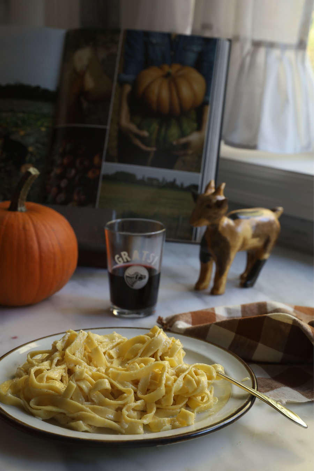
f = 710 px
The photo places the wooden deer figurine at a depth of 813 mm.
The photo places the drinking glass at a depth of 746 mm.
The photo places point (187,300) at a depth of 806 mm.
The photo places point (4,393) at a depth of 590 mm.
